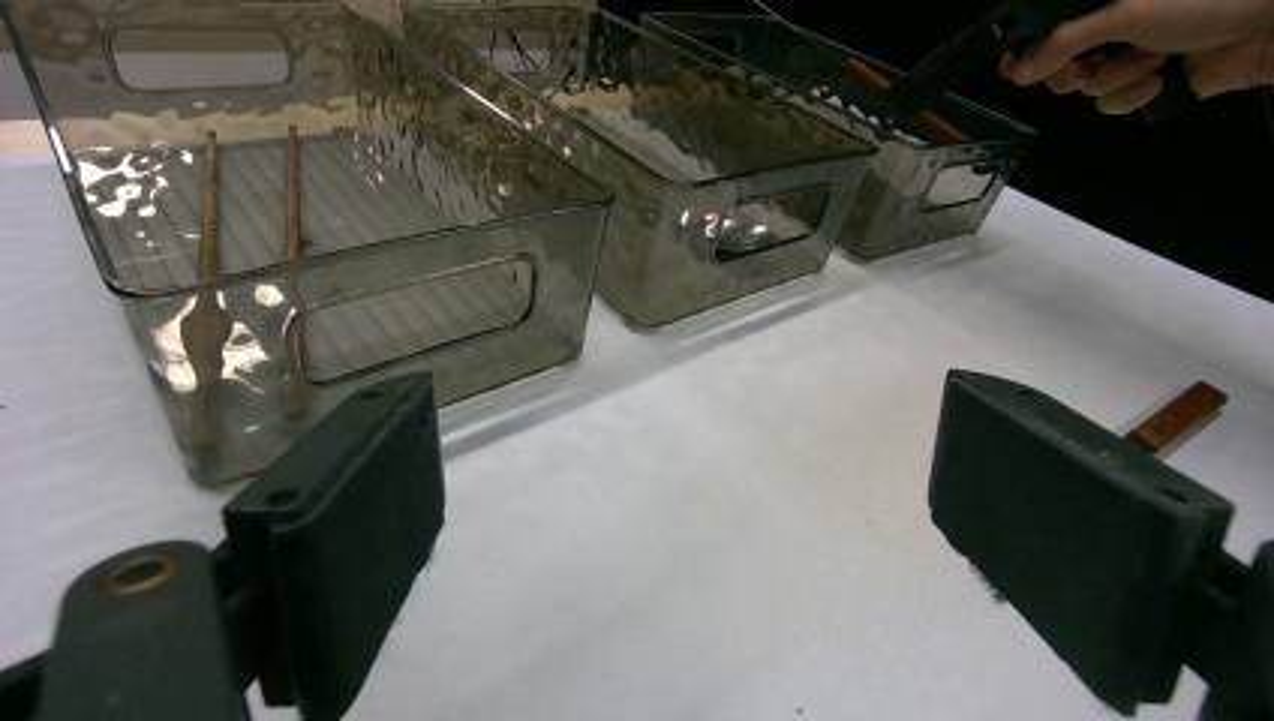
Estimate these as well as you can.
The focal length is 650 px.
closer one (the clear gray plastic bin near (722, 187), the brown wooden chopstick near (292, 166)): clear gray plastic bin
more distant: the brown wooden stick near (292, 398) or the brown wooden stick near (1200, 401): brown wooden stick near (1200, 401)
